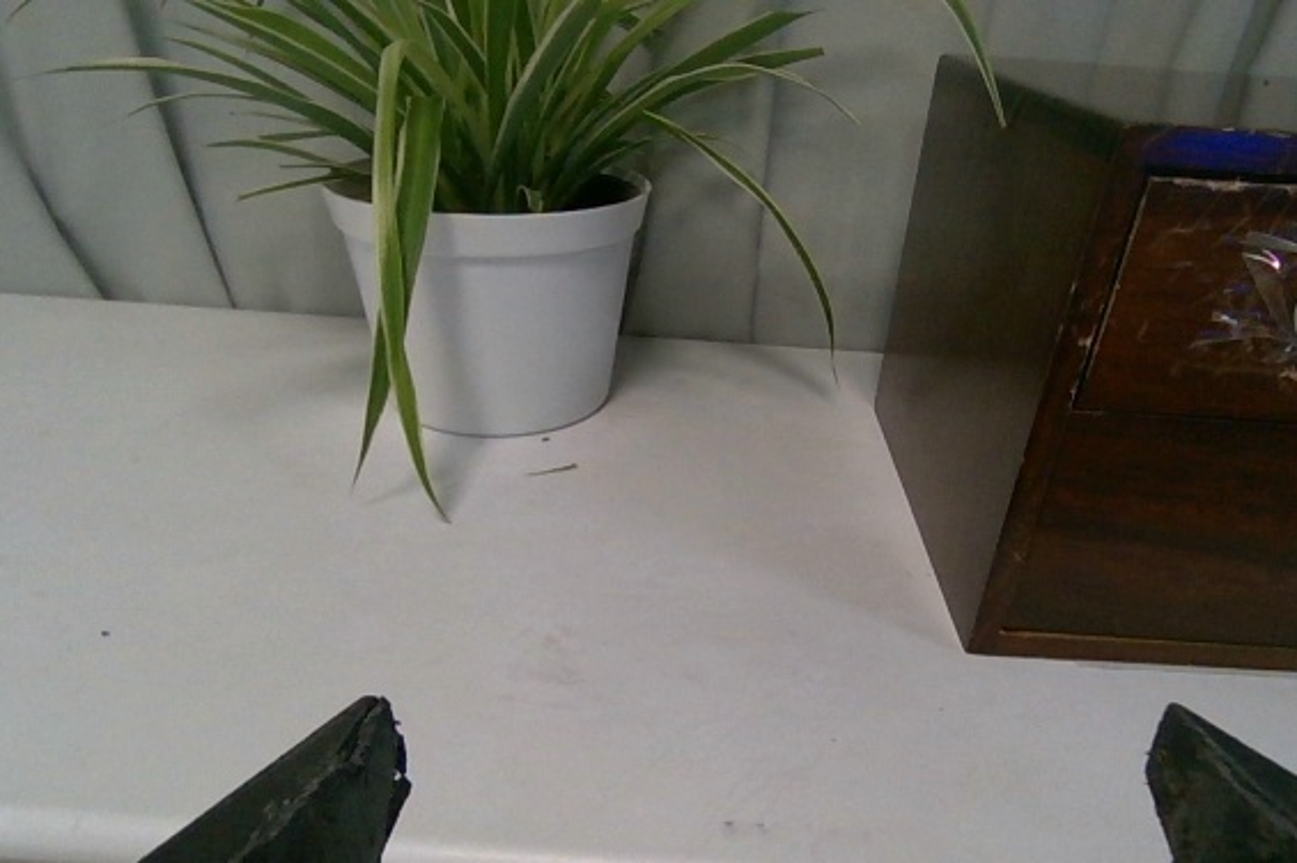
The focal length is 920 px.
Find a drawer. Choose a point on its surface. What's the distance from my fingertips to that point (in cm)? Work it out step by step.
Where the fingertips would meet: at (761, 756), depth ≈ 10.2 cm
Drawer: at (1165, 356), depth ≈ 32.1 cm
Ahead = object depth − fingertip depth = 32.1 − 10.2 = 21.9 cm
Right of the fingertips ≈ 16.2 cm
Down from the fingertips ≈ -9.4 cm
Straight-line distance = √(ahead² + right² + down²) = √(21.9² + 16.2² + (-9.4)²) = 28.8 cm
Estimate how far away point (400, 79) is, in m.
0.429
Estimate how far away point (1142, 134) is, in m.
0.284
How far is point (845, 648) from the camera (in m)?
0.404
